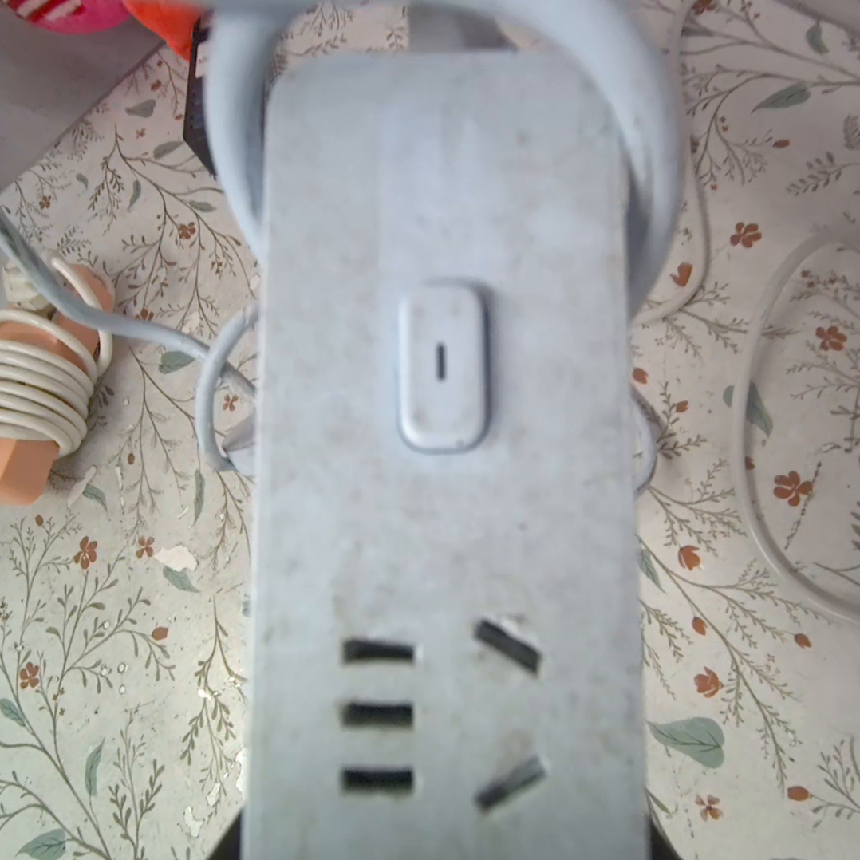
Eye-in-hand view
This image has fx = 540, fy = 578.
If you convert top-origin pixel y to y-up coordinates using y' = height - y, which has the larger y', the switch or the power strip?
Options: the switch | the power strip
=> the switch
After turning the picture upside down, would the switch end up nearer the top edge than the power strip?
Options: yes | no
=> no
